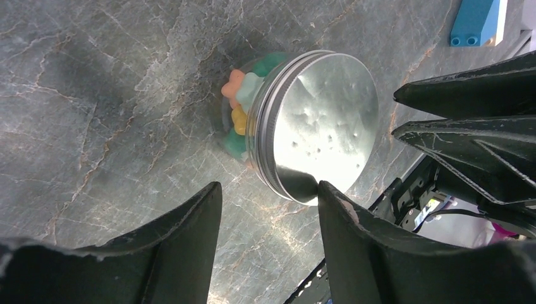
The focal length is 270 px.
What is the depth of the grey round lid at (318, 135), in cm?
13.6
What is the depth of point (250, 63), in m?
0.18
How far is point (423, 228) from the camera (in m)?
0.42
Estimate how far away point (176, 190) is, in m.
0.18
